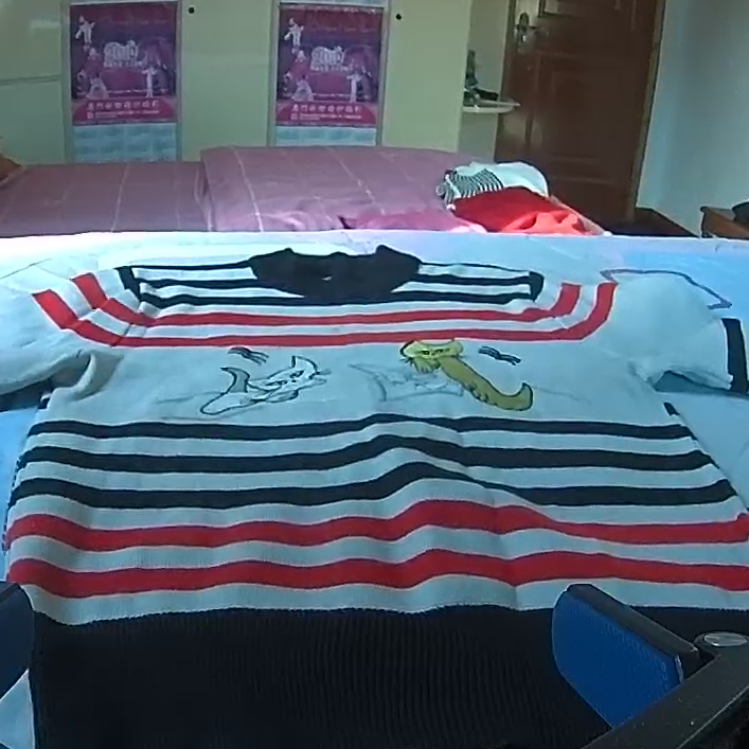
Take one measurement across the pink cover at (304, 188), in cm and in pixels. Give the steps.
Real span ≈ 57.5 cm
Endpoints: (206, 188), (437, 188)
Span in the image = 437 − 206 = 231 px
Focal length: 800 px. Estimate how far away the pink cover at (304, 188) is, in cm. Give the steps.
Depth = focal length × real span ÷ span in the image = 800 × 57.5 ÷ 231 = 199.1 cm
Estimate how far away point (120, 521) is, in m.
0.394
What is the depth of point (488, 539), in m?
0.386
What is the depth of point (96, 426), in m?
0.470
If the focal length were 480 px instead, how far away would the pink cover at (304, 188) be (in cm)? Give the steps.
Depth = focal length × real span ÷ span in the image = 480 × 57.5 ÷ 231 = 119.5 cm
